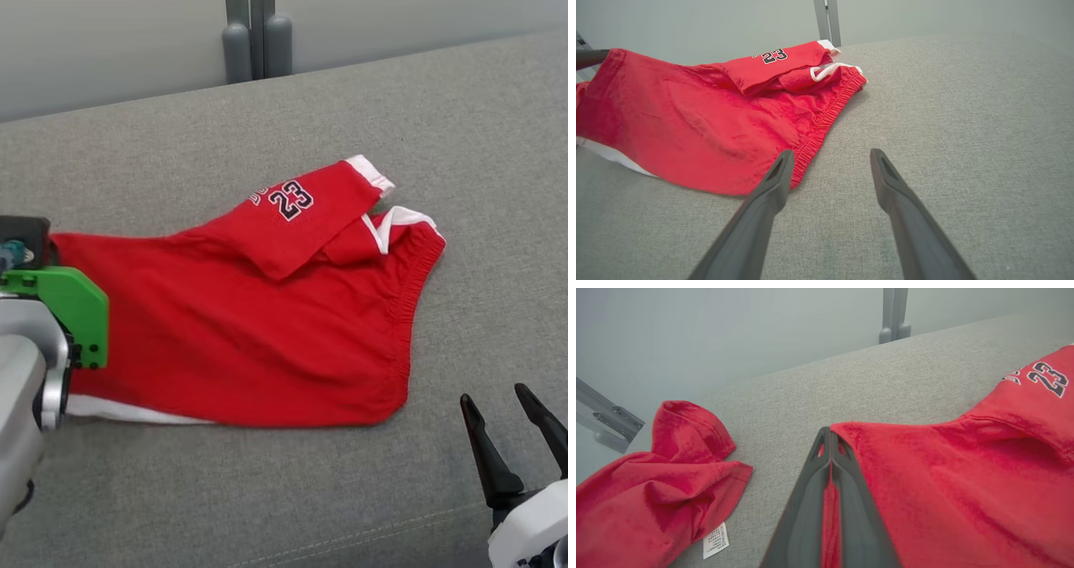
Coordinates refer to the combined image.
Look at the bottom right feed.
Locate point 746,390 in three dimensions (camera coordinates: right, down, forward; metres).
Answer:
(-0.137, -0.057, 0.337)

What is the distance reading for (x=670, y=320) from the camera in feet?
1.602

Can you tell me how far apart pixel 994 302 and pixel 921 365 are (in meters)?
0.592

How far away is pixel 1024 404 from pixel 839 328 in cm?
52.7

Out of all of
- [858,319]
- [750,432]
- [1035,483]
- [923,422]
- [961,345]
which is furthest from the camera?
[858,319]

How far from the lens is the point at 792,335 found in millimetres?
574

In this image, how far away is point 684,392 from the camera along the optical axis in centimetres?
65.7

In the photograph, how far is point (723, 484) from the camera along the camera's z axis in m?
0.180

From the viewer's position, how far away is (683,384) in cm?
63.2

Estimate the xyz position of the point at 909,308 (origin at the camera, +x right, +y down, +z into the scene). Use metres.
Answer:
(0.260, -0.348, 0.571)

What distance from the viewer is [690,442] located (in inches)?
7.17

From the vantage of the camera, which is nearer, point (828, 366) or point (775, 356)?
point (828, 366)

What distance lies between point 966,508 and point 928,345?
0.274 meters

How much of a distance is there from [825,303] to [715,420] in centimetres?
47.0

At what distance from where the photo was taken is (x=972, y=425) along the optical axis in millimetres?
153

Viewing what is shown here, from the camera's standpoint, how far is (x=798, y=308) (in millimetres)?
520

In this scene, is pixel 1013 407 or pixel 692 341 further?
pixel 692 341
